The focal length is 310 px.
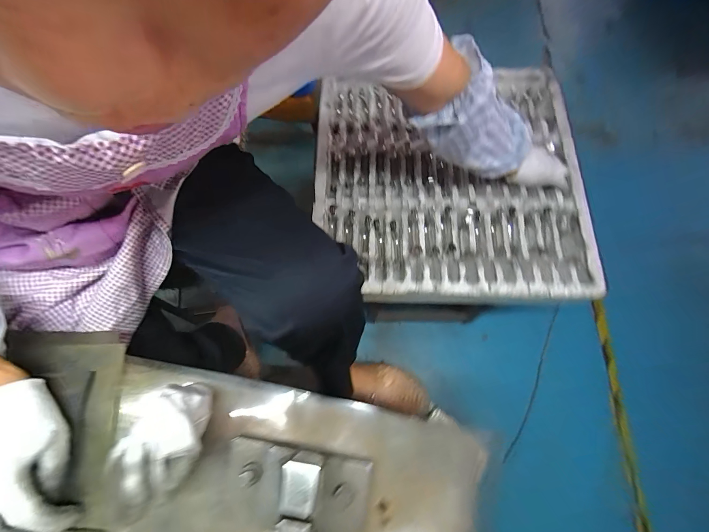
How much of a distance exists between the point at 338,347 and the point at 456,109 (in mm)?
342

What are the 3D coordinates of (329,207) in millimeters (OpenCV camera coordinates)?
(-52, -122, 651)

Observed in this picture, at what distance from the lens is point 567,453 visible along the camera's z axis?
1116 millimetres

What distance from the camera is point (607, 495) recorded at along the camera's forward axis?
1.023 meters

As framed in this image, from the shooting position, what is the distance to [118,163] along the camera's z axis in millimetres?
226

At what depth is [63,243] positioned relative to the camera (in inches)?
13.89

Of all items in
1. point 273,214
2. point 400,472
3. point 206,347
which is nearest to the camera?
point 400,472

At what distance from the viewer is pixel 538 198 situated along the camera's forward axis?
638 millimetres

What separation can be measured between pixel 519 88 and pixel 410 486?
842 millimetres

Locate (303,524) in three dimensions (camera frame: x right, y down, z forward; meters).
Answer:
(-0.037, 0.187, 0.228)

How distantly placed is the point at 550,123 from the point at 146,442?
2.850 feet

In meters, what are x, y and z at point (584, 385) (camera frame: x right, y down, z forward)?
(0.804, 0.415, 1.100)

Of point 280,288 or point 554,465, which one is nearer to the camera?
point 280,288

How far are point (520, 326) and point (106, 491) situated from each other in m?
1.133

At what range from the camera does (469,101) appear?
0.403m

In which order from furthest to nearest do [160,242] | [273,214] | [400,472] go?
[160,242]
[273,214]
[400,472]

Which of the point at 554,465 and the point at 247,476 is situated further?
the point at 554,465

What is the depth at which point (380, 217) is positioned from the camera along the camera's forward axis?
0.669 metres

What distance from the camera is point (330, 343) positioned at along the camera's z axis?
0.365 meters

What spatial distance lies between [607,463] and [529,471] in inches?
10.33

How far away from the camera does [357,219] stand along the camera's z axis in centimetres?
66.3

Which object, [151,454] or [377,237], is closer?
[151,454]

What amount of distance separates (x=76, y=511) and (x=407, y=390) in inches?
20.06
